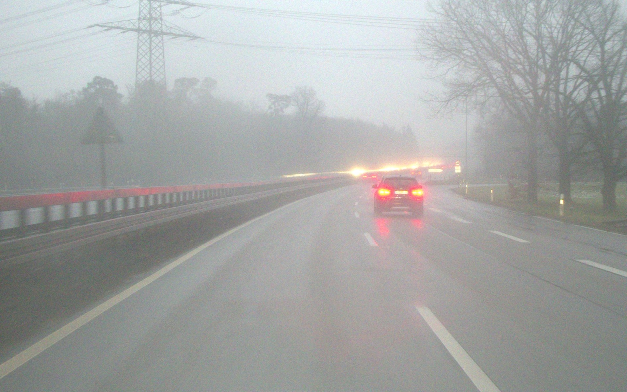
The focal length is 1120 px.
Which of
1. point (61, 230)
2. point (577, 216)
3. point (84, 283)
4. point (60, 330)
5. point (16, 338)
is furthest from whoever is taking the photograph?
point (577, 216)

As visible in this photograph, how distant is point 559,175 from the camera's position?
47.5 m

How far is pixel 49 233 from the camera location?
16.3 m

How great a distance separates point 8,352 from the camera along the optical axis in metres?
9.38

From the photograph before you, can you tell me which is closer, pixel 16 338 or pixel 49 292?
pixel 16 338

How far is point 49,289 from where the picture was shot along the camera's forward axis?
45.8ft

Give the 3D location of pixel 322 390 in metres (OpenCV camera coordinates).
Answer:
(0.08, 1.43, 8.10)

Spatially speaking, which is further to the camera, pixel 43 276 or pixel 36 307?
pixel 43 276

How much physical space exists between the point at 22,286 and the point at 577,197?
36060 millimetres

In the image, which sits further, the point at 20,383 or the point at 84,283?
the point at 84,283

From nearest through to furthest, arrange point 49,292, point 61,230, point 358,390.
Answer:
point 358,390 < point 49,292 < point 61,230

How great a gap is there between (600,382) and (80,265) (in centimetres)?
1087

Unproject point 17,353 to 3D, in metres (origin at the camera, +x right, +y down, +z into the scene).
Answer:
(-2.52, 1.37, 9.59)

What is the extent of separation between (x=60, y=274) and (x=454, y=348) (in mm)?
7046

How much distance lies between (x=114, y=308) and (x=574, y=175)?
1461 inches

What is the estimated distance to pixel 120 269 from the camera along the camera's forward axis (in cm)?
1695

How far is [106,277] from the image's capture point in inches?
647

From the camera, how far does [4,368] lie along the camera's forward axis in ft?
28.5

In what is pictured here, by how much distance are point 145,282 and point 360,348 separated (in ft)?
20.5

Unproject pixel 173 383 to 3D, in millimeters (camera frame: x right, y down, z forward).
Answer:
(-1030, 1419, 8368)

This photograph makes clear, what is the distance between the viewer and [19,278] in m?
15.4

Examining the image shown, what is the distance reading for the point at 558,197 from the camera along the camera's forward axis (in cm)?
4745

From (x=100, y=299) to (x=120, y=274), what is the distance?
360 centimetres
